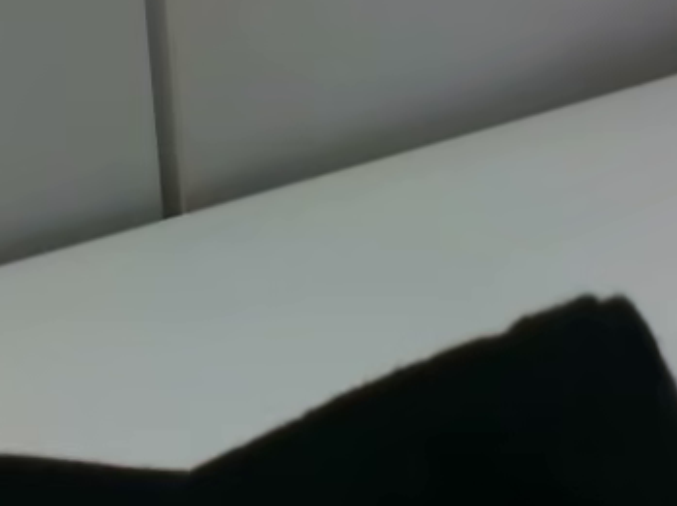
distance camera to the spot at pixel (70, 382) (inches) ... 16.1
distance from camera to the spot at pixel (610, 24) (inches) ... 29.4
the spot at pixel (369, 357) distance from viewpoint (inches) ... 16.3
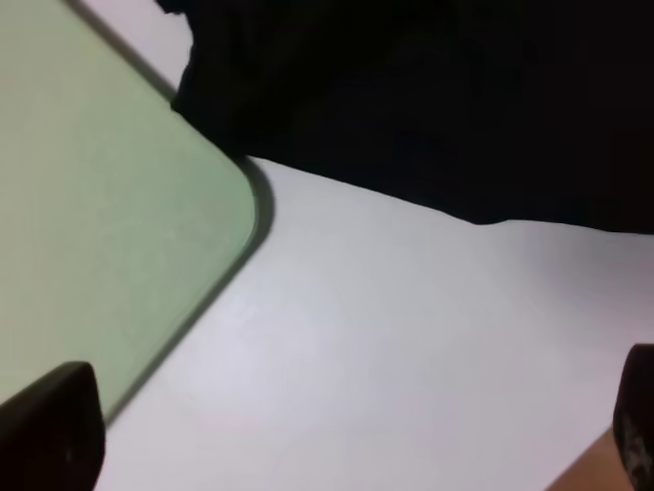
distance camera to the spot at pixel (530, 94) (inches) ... 13.0
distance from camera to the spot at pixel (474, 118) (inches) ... 13.1
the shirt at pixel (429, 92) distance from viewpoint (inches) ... 13.3
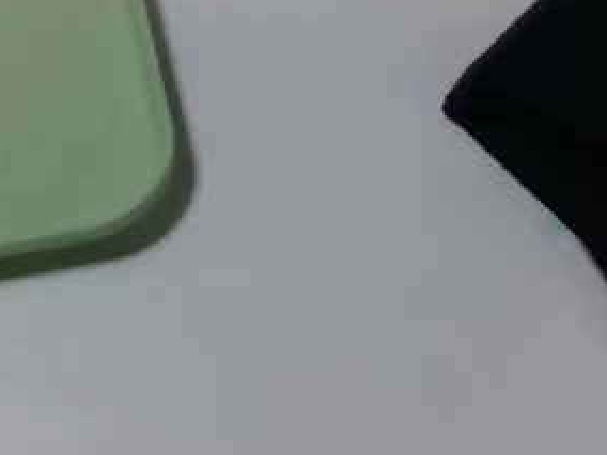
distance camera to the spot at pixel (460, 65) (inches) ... 17.9
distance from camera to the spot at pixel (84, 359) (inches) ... 15.5
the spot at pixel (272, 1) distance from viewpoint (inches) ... 18.4
